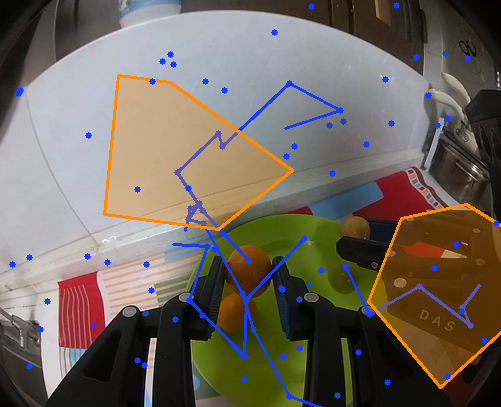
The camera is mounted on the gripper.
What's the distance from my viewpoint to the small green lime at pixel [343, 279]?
16.3 centimeters
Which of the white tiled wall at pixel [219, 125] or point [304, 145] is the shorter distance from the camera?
the white tiled wall at pixel [219, 125]
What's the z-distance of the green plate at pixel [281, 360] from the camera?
12.8 centimeters
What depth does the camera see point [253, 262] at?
10.9 centimeters
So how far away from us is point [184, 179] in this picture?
18.2 centimeters
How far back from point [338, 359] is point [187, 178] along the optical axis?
14.2 centimeters
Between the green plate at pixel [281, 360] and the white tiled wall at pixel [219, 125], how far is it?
21.6 centimeters
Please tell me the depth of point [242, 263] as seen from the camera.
10.9 centimeters
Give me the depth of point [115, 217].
17.3 centimeters
